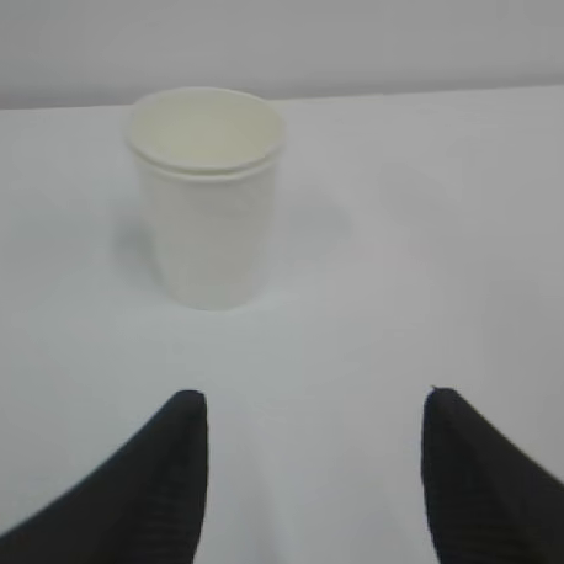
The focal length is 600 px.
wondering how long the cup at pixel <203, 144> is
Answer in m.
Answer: Physically, the cup at pixel <203, 144> is about 0.104 m in length.
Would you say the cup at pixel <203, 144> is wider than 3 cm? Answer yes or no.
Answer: yes
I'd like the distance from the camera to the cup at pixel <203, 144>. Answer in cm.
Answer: From the lens, the cup at pixel <203, 144> is about 28.1 cm away.
